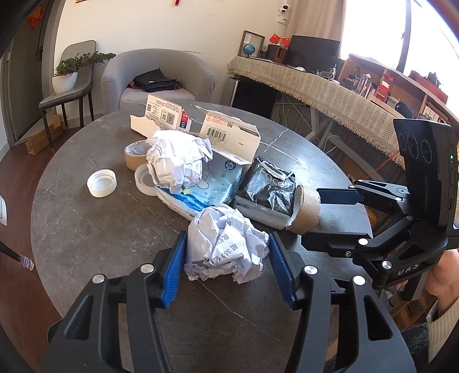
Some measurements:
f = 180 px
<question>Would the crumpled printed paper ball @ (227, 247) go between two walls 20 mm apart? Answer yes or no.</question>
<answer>No</answer>
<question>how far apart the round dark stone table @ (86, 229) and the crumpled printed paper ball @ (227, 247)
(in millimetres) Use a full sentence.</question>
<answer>A straight line from the round dark stone table @ (86, 229) to the crumpled printed paper ball @ (227, 247) would be 115 mm long.</answer>
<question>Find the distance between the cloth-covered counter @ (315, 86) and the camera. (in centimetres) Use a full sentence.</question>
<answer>Looking through the camera, the cloth-covered counter @ (315, 86) is about 74.2 cm away.</answer>
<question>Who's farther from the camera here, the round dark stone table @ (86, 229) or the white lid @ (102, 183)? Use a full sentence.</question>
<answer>Of the round dark stone table @ (86, 229) and the white lid @ (102, 183), the one sitting further away is the white lid.</answer>
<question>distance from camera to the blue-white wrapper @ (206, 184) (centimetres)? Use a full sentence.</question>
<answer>Relative to the camera, the blue-white wrapper @ (206, 184) sits at a depth of 15.6 cm.</answer>
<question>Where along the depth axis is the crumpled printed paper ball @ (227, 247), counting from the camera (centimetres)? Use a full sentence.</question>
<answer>From the lens, the crumpled printed paper ball @ (227, 247) is about 9.2 cm away.</answer>
